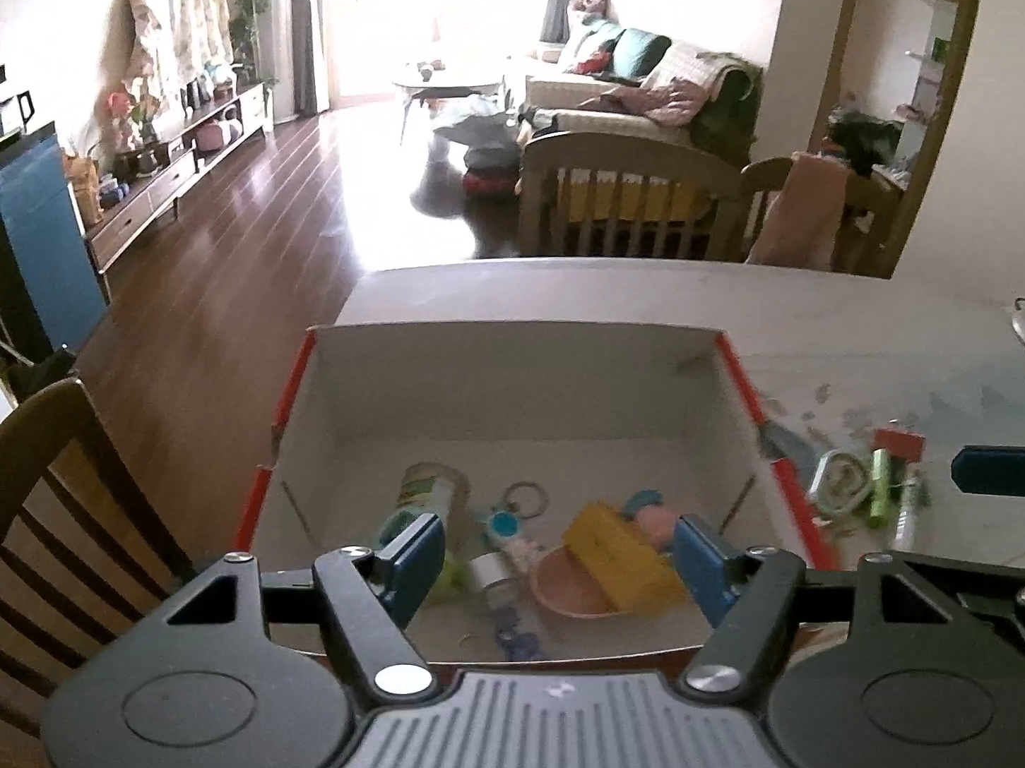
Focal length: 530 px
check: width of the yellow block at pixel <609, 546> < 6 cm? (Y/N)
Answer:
Y
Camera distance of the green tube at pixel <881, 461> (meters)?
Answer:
0.406 m
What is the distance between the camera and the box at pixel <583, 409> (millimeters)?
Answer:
391 mm
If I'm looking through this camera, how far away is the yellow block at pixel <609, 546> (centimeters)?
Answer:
29.2 cm
